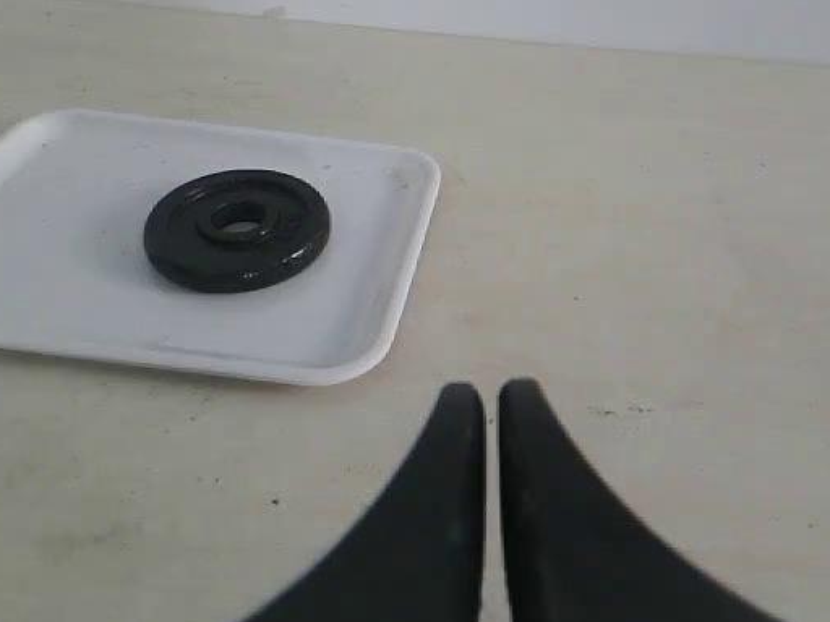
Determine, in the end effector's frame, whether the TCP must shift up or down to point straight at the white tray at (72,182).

Down

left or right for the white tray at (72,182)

Left

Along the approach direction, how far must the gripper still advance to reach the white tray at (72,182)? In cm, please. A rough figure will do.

34cm

